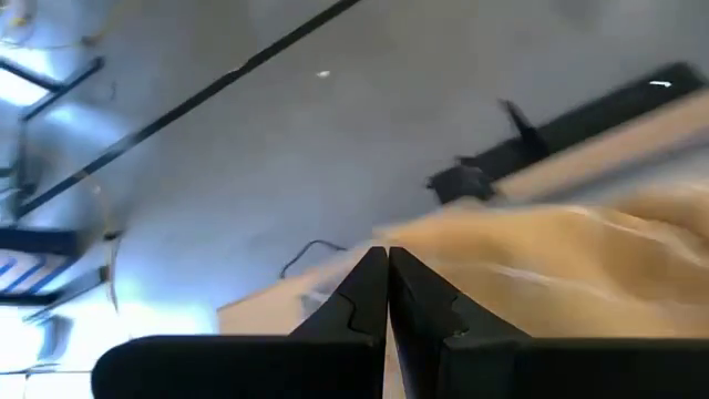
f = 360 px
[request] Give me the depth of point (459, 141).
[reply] 1.24 meters
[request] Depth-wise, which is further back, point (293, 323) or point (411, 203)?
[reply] Point (411, 203)
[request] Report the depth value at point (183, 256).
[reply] 1.62 meters
